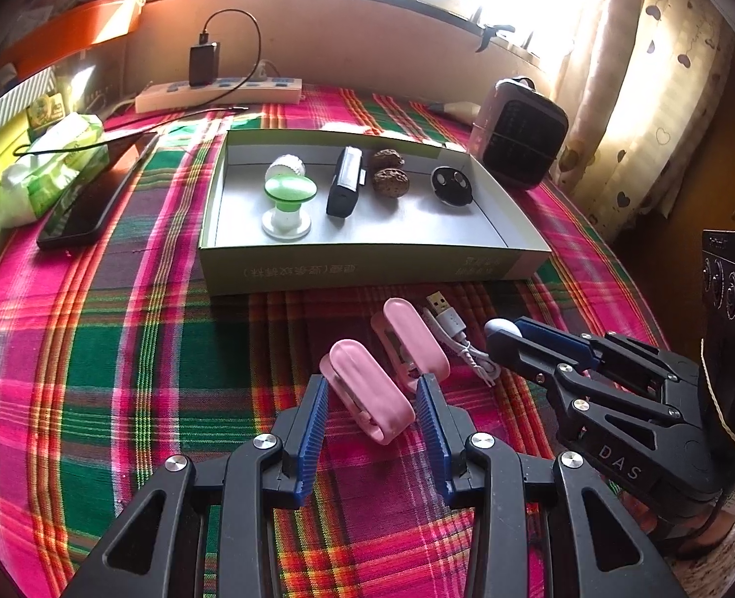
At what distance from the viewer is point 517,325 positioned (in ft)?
0.532

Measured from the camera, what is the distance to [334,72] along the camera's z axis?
45.4 cm

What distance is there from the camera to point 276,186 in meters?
0.169

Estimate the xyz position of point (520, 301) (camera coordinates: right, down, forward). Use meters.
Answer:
(0.119, 0.001, 0.215)

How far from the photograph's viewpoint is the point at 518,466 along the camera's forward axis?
63 mm

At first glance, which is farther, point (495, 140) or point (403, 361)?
point (495, 140)

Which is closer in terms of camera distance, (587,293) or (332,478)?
(332,478)

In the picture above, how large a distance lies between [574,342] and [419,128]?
1.278 feet

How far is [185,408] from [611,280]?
439 millimetres

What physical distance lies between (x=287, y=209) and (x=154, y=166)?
0.165 meters

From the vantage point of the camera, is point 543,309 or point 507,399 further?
point 543,309

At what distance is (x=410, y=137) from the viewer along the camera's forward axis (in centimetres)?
36.0

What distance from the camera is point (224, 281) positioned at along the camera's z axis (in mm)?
144

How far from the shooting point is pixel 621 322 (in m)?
0.248

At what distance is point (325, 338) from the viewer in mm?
155

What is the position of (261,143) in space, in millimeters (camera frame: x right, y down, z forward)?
(-89, -131, 220)

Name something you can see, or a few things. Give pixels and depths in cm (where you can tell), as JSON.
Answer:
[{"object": "tissue pack", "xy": [48, 173]}, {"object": "plaid cloth", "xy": [102, 365]}, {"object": "power strip", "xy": [215, 94], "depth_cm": 30.9}, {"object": "phone", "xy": [92, 202]}, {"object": "open cardboard box", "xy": [373, 266], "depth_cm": 16.7}, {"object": "small heater", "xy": [520, 133], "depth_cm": 28.4}]

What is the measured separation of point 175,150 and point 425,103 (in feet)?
1.642
